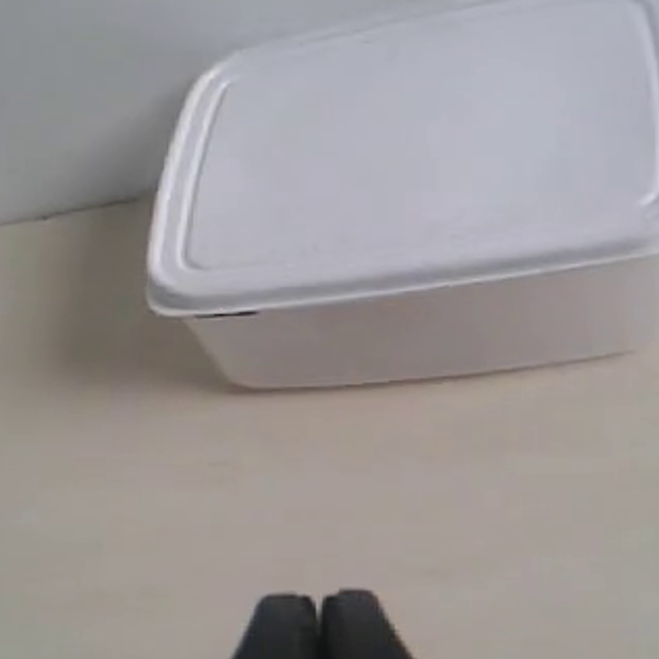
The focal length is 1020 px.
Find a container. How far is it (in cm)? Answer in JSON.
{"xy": [475, 183], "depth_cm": 32.7}
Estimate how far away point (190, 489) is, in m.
0.38
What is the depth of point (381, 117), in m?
0.36
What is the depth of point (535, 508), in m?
0.33
